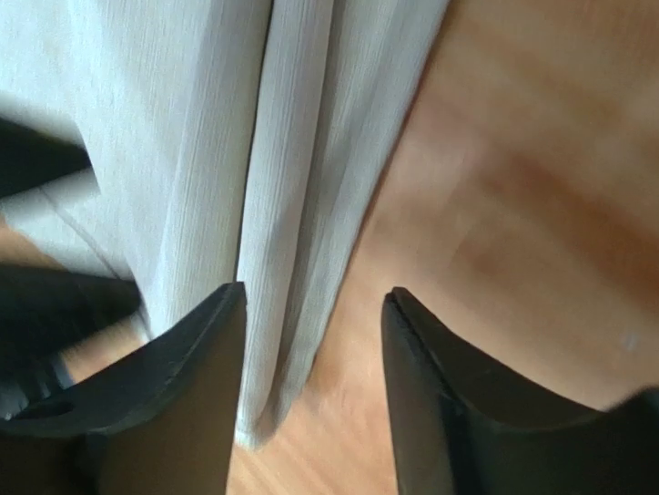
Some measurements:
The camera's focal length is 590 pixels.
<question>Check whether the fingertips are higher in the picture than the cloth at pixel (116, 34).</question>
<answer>no</answer>
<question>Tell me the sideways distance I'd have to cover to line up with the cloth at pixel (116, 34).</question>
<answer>7.3 centimetres left</answer>
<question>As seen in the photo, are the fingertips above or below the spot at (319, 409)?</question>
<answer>above</answer>
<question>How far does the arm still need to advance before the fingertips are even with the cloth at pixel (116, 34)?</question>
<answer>11.2 centimetres</answer>
